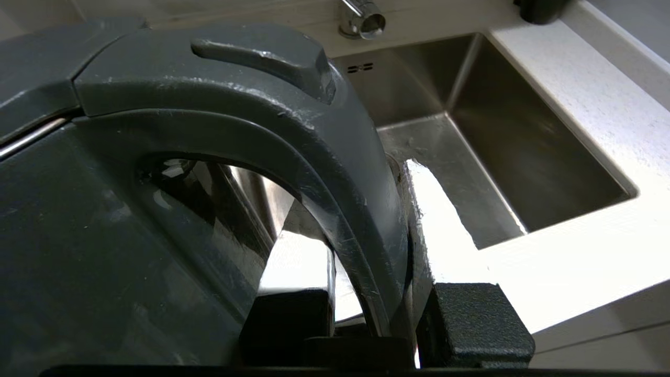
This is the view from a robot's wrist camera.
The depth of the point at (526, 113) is 59 centimeters.
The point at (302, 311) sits 7 centimeters from the camera.
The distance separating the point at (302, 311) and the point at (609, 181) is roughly 57 centimeters.
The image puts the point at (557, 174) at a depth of 56 centimeters.
